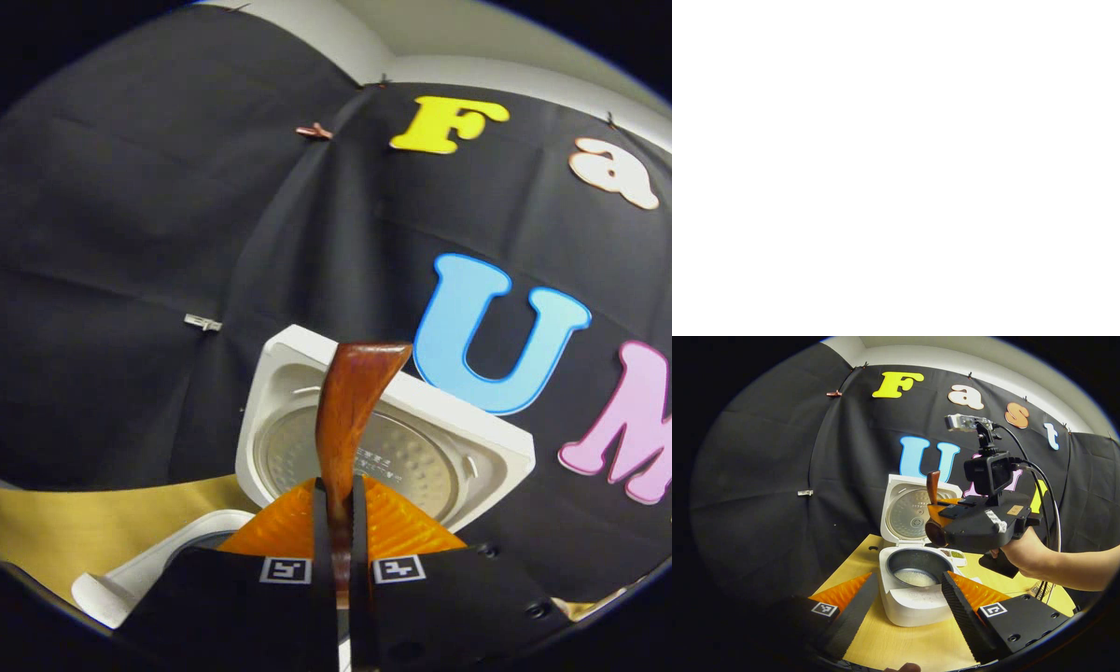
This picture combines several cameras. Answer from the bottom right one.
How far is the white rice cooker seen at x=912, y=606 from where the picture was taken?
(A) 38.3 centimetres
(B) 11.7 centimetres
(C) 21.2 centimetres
C
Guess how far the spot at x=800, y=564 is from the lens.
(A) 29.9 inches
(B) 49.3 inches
A
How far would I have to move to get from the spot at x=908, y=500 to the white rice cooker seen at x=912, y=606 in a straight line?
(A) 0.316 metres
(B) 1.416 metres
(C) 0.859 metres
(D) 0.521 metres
A
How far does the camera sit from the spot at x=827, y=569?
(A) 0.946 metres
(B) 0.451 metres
A
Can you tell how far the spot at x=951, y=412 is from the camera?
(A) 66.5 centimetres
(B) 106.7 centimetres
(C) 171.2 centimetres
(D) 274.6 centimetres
A
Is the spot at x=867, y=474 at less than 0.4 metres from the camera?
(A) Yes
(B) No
B
